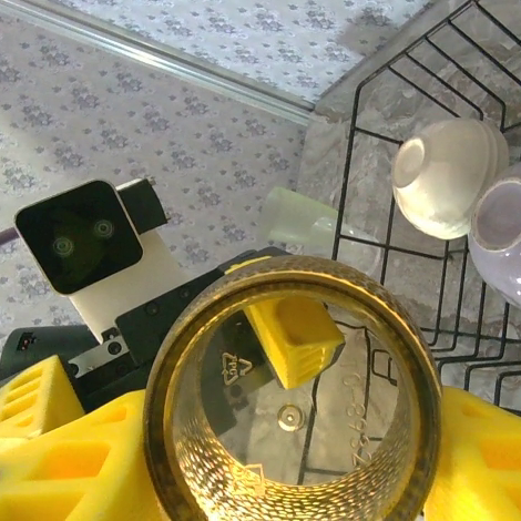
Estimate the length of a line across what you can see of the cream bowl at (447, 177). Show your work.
Physical span ≈ 10.5 cm
Edge pixels: (412, 225), (475, 120)
Apparent span = sqrt((475 - 412)^2 + (225 - 120)^2) = 122 px
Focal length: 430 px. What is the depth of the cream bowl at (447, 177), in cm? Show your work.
Distance from the camera = focal length * physical span / apparent span = 430 * 10.5 / 122 = 37.0 cm
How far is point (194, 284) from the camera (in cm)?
19.9
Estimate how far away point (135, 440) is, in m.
0.08
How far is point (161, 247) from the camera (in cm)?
20.4
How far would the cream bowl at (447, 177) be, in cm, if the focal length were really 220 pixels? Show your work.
Distance from the camera = focal length * physical span / apparent span = 220 * 10.5 / 122 = 18.9 cm
